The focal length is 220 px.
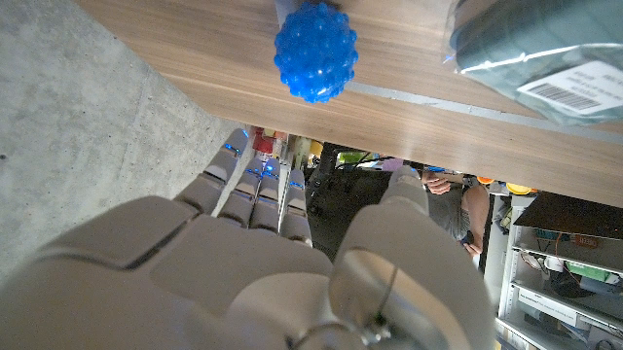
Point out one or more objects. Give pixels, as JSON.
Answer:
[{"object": "ball", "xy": [314, 51]}]

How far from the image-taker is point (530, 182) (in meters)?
0.410
